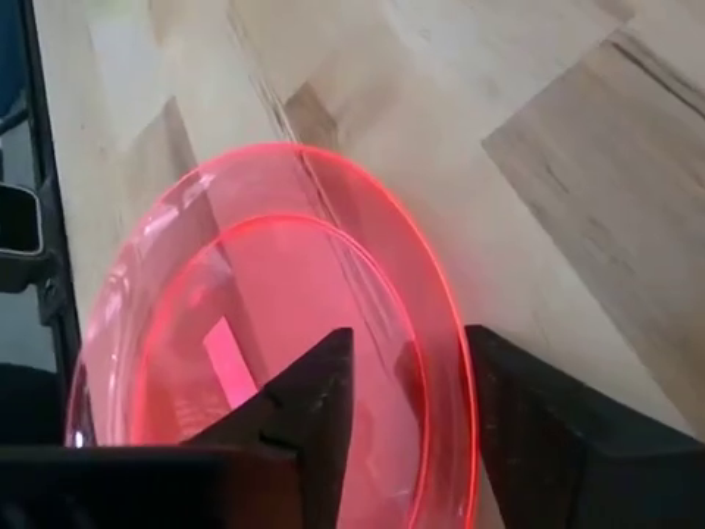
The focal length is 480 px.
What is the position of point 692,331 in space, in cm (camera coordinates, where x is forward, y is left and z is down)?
(7.9, -5.8, 1.1)

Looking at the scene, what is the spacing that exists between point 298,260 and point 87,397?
0.11m

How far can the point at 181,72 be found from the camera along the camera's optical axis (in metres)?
0.18

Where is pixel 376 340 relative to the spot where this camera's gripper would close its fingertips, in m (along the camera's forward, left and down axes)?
(0.003, 0.010, -0.001)

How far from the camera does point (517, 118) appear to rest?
0.337 ft

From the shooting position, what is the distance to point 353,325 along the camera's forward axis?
0.12 m

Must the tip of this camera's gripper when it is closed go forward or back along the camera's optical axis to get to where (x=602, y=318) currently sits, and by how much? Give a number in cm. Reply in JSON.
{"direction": "back", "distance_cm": 2.2}

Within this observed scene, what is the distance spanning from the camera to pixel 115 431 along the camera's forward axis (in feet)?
0.55

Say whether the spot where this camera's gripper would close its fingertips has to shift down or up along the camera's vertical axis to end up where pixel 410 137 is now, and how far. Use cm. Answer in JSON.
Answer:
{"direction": "up", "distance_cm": 5.0}

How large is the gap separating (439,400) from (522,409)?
0.081 ft

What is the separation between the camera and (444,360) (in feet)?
0.33

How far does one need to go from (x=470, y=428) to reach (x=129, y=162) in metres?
0.17

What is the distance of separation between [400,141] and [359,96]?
0.02 metres

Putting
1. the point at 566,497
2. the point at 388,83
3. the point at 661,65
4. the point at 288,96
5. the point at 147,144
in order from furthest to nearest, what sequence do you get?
1. the point at 147,144
2. the point at 288,96
3. the point at 388,83
4. the point at 661,65
5. the point at 566,497

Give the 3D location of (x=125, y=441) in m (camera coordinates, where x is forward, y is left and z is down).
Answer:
(0.163, 0.076, 0.060)

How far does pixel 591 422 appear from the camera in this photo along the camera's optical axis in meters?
0.06

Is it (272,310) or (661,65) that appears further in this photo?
(272,310)

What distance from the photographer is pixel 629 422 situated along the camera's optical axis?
0.202 ft

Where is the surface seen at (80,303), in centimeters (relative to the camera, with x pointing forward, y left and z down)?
(19.4, 10.8, 1.5)

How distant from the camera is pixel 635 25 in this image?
0.304 ft

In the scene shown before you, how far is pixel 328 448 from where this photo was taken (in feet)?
0.24

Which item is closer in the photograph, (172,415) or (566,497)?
(566,497)

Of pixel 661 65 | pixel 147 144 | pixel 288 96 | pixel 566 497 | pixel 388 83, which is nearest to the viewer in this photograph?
pixel 566 497

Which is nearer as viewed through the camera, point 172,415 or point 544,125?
point 544,125

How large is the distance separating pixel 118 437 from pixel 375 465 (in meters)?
0.10

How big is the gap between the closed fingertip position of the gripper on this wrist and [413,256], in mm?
21

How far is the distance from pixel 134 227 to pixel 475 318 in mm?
136
